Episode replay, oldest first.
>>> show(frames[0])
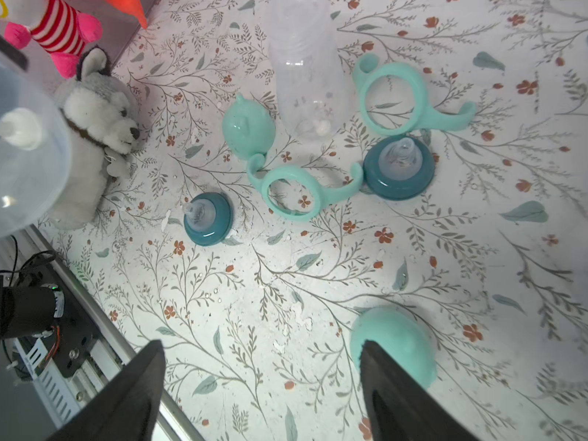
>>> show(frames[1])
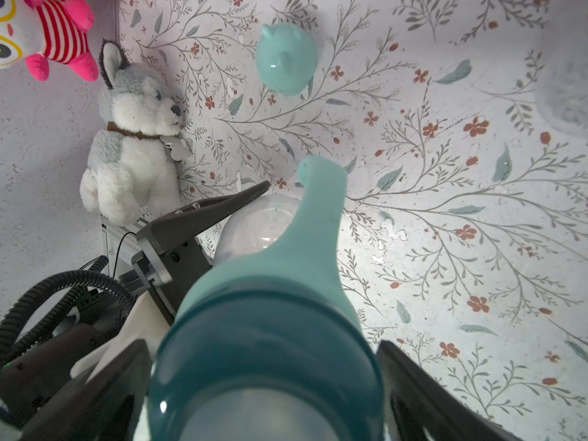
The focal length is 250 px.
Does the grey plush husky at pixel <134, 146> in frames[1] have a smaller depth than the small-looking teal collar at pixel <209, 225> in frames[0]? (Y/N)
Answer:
N.
